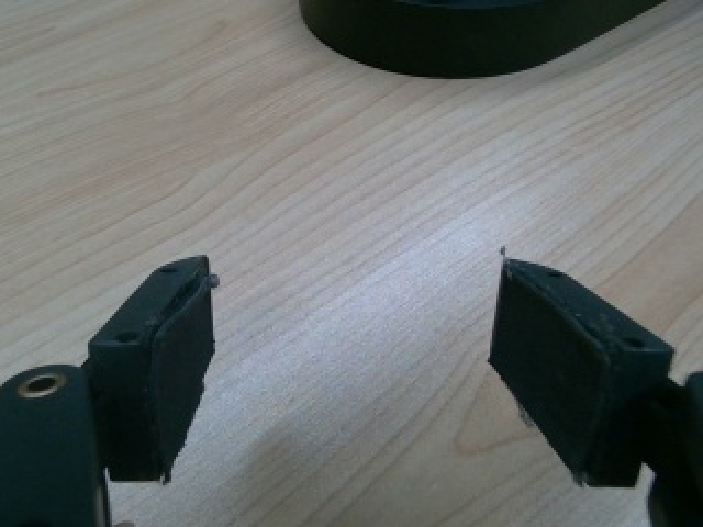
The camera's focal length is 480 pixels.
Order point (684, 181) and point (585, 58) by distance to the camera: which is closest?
point (684, 181)

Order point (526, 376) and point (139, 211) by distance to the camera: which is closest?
point (526, 376)

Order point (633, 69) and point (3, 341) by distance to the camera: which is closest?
point (3, 341)

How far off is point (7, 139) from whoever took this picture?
7.4 inches

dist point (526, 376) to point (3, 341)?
5.8 inches

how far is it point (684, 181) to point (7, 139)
10.5 inches

